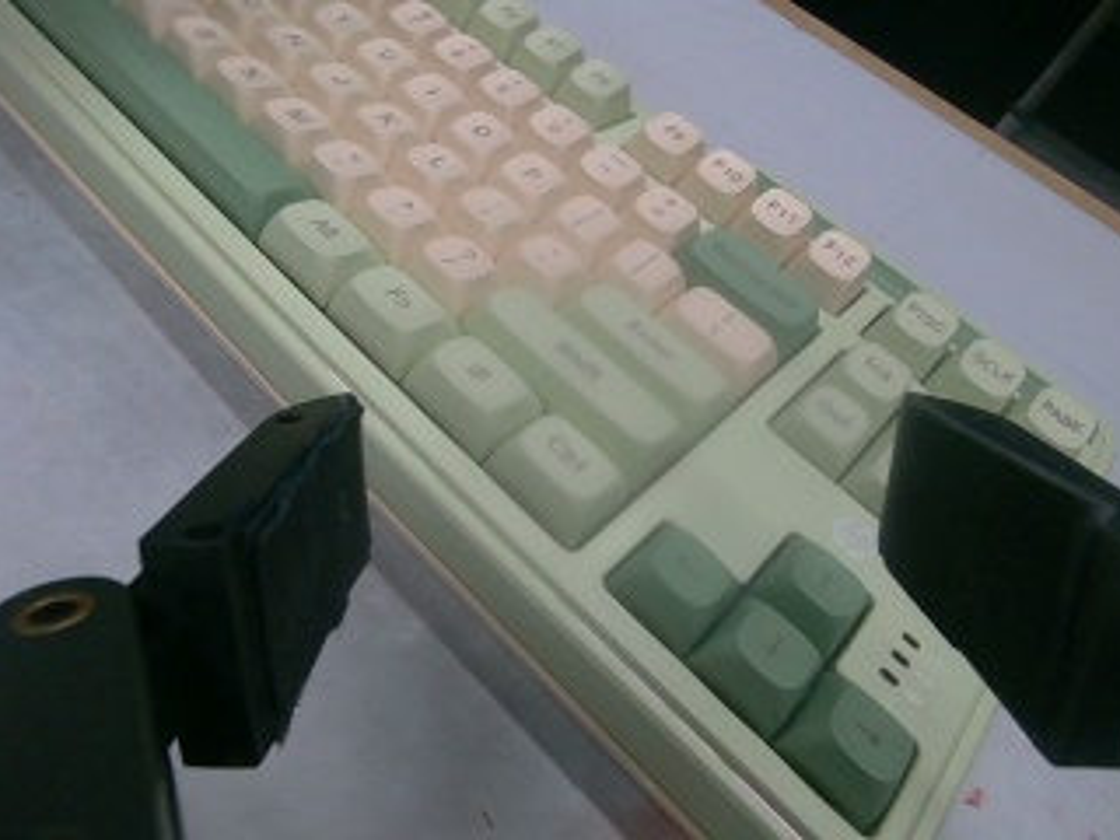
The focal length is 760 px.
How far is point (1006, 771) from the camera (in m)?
0.160
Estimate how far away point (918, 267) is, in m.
0.287
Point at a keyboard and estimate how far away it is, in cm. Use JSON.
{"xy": [477, 243], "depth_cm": 17.3}
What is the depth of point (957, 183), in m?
0.347
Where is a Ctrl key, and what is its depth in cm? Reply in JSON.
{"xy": [547, 463], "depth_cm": 13.7}
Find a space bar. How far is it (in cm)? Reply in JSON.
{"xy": [183, 117], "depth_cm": 16.8}
